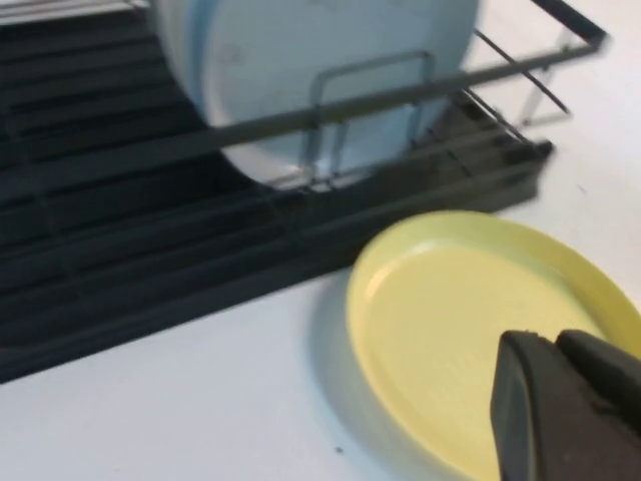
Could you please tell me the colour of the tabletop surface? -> The tabletop surface is white.
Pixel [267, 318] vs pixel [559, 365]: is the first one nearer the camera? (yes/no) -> no
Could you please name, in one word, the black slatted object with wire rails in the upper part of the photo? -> Rack
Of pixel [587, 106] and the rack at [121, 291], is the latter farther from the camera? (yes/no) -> no
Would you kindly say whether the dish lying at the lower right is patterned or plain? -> It is plain, with no printed pattern on it.
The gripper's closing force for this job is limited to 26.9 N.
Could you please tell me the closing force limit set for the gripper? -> 26.9 N
